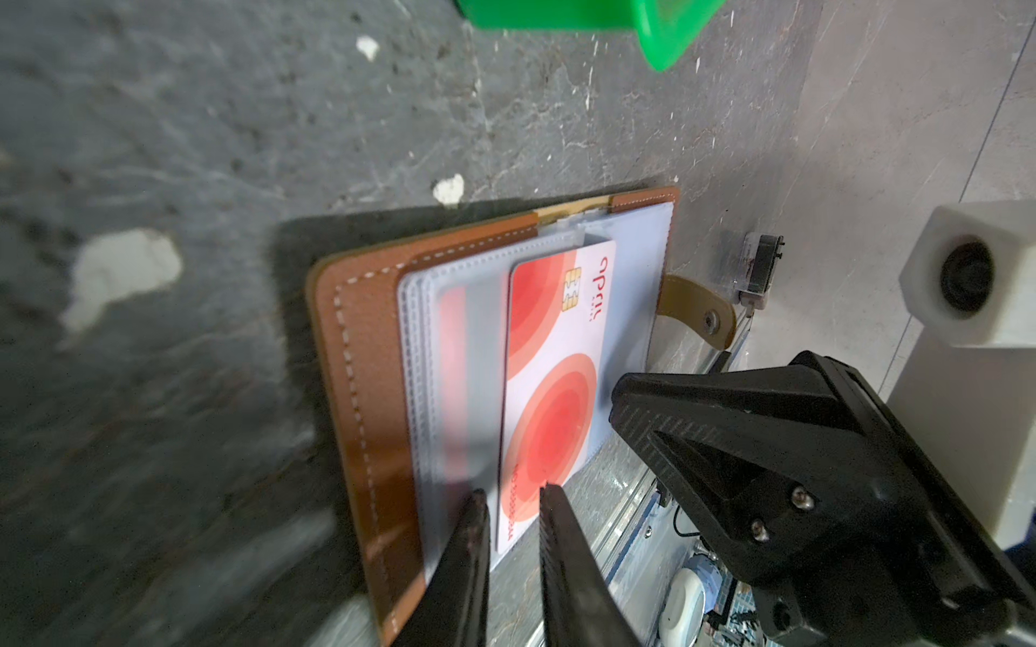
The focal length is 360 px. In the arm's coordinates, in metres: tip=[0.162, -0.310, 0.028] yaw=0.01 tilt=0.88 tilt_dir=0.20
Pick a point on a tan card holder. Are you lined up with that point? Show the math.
Tan card holder: at (369, 392)
Going straight down, the gripper lands at: (490, 498)
Gap right in the picture ≈ -0.030 m
Gap up in the picture ≈ 0.043 m
Picture right, in the arm's axes = (cos(yaw), sin(yaw)) = (cos(0.01), sin(0.01)) = (1.000, 0.010)
Picture up, in the arm's axes = (-sin(yaw), cos(yaw)) = (-0.010, 1.000)
Move = gap right × picture right + gap up × picture up = -0.030 × (1.000, 0.010) + 0.043 × (-0.010, 1.000) = (-0.030, 0.043) m
Target = tip + move = (0.162, -0.310) + (-0.030, 0.043) = (0.132, -0.267) m
Distance to move = √((-0.030)² + 0.043²) = 0.052 m
Lined up (within 0.02 m)? 0.052 ≥ 0.02, so no
